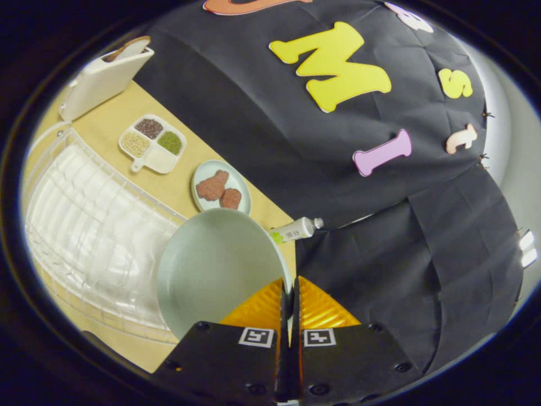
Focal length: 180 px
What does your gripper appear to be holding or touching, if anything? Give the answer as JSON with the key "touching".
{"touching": "rim of the large pale green round dish"}
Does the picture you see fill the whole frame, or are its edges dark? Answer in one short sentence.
The edges are dark, with the scene inside a rounded fisheye view.
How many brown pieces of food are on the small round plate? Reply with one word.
Two
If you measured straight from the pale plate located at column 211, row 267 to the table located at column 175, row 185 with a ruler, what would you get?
Roughly 12.0 inches
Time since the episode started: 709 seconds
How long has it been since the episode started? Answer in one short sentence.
It has been 709 seconds since the episode started.
